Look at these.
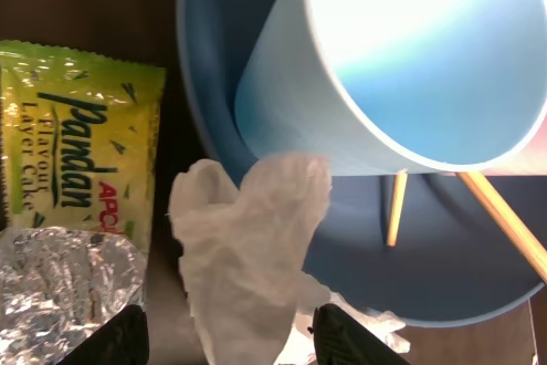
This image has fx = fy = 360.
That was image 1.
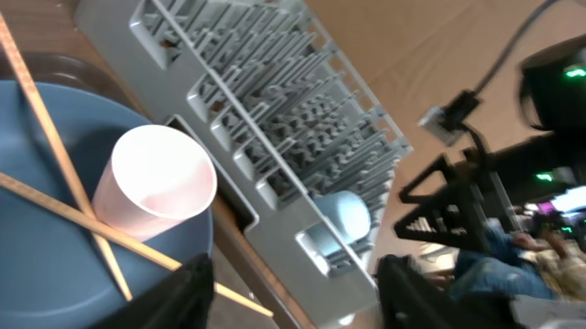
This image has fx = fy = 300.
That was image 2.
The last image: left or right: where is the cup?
Left
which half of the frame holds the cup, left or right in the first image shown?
Right
